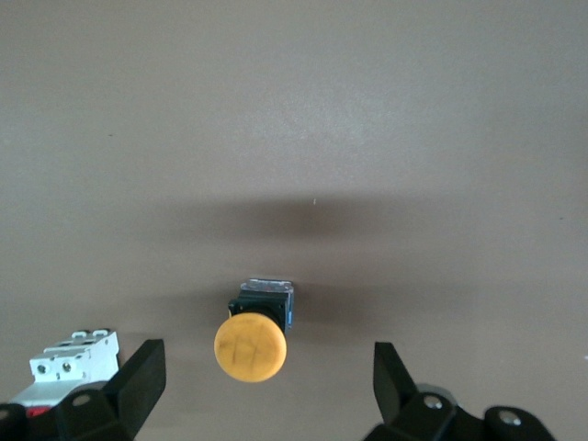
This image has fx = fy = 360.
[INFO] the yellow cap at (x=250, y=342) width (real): 39 millimetres
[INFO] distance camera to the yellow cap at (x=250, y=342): 188 millimetres
